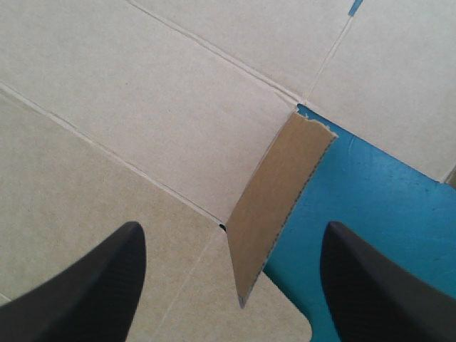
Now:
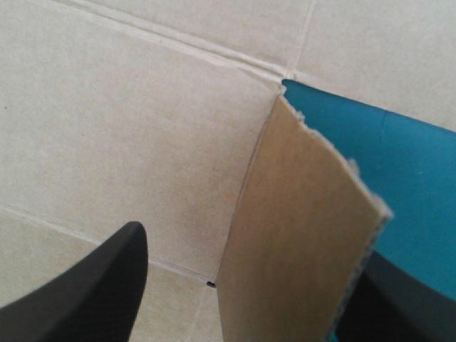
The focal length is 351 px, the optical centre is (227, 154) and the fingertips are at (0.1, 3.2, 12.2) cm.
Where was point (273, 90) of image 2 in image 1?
[291, 108]
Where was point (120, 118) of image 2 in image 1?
[196, 106]
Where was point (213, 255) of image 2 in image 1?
[228, 206]
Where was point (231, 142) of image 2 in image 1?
[259, 134]
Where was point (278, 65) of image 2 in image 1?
[297, 95]
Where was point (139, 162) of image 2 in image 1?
[198, 135]
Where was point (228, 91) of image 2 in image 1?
[264, 103]
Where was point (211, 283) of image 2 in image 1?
[222, 225]
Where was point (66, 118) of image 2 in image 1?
[162, 98]
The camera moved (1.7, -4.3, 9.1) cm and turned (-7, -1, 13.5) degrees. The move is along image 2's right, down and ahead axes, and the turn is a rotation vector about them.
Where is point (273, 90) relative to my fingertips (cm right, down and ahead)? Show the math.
Match in image 1: (291, 108)
Lens distortion: small
With the camera's turn undone = (291, 108) rotated by (7, 1, -13.5) degrees = (281, 49)
Disparity in y = 49 - 90 = -41 px
Pixels from centre = 49 - 154 = -105 px
Depth = (focal length * move down - pixels from centre * move ahead) / disparity = (351 * (-4.3) - (-105) * 9.1) / (-41) = (-1509.3 - (-955.5)) / (-41) = -553.8 / (-41) = 13.5 cm
Right of the camera = (x - centre x) * depth / focal length = (273 - 227) * 13.5 / 351 = 1.8 cm
Down from the camera = (y - centre y) * depth / focal length = (90 - 154) * 13.5 / 351 = -2.5 cm
From the fingertips = (right, down, depth) - fingertips = (1.8, -2.5, 13.5) - (0.1, 3.2, 12.2) = (1.7, -5.7, 1.3) cm
Would closing now pinch that exact spot? no
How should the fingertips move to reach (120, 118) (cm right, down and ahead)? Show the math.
Match in image 1: (196, 106)
Lens distortion: small
With the camera's turn undone = (196, 106) rotated by (7, 1, -13.5) degrees = (186, 70)
Disparity in x = 186 - 120 = 66 px
Pixels from centre = 186 - 227 = -41 px
Depth = (focal length * move right - pixels from centre * move ahead) / disparity = (351 * 1.7 - (-41) * 9.1) / 66 = (596.7 - (-373.1)) / 66 = 969.8 / 66 = 14.7 cm
Right of the camera = (x - centre x) * depth / focal length = (120 - 227) * 14.7 / 351 = -4.5 cm
Down from the camera = (y - centre y) * depth / focal length = (118 - 154) * 14.7 / 351 = -1.5 cm
From the fingertips = (right, down, depth) - fingertips = (-4.5, -1.5, 14.7) - (0.1, 3.2, 12.2) = (-4.6, -4.7, 2.5) cm
Would closing now pinch that exact spot? no
